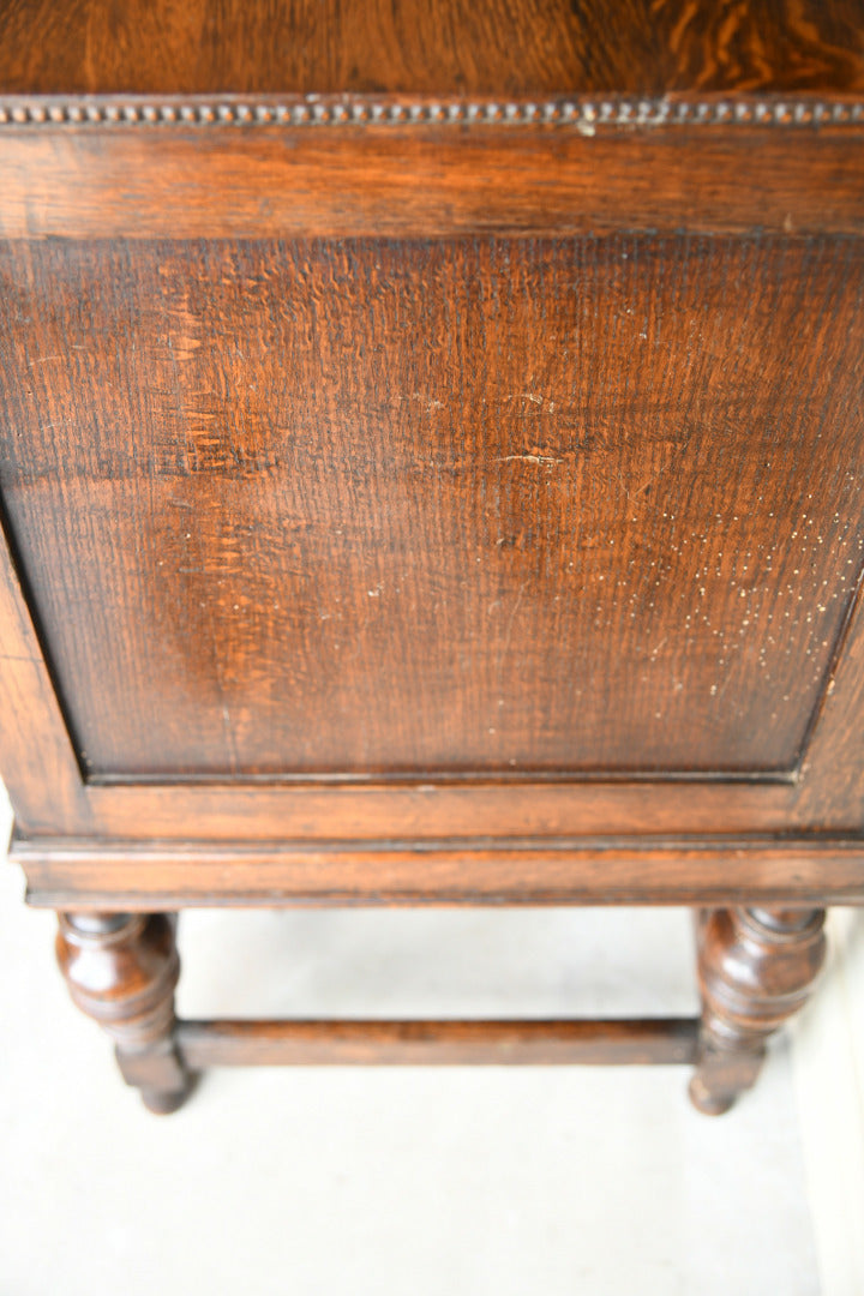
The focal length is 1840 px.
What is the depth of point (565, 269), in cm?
141.1
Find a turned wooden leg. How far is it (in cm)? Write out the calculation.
Position in the image: (748, 991)
Opposite edges: (706, 1111), (779, 909)
Span in pixels = sqrt((779 - 706)**2 + (1111 - 909)**2) = 215 px
Physical span ~ 23.0 cm
Distance = focal length * physical span / span in pixels = 1840 * 23.0 / 215 = 196.8 cm
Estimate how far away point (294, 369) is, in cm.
145.8
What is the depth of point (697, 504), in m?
1.534
